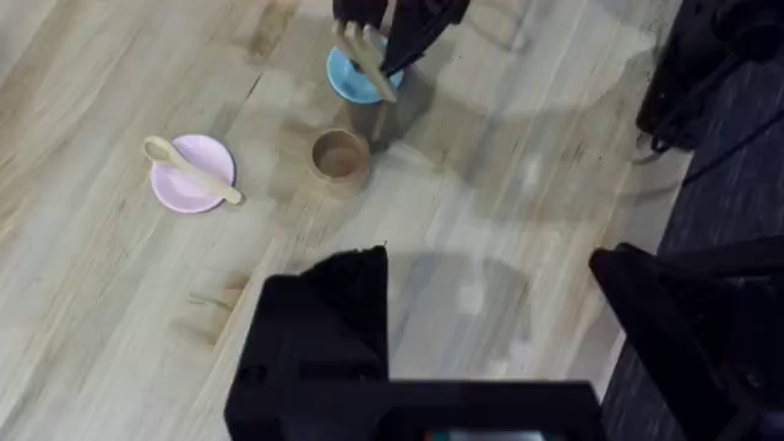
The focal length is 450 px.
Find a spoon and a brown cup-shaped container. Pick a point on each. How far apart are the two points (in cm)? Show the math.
Spoon: pixel (159, 148), depth ~ 43.6 cm
Brown cup-shaped container: pixel (338, 161), depth ~ 42.9 cm
Difference in the image plane ~ 17.6 cm
Depth difference = 43.6 - 42.9 = 0.7 cm
Distance = sqrt(difference in the image plane**2 + depth difference**2) = sqrt(17.6**2 + 0.7**2) = 17.6 cm
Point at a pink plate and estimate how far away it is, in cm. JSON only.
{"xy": [180, 194], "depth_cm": 43.7}
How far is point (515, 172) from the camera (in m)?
0.46
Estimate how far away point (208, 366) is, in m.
0.42
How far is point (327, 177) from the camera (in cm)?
39.1
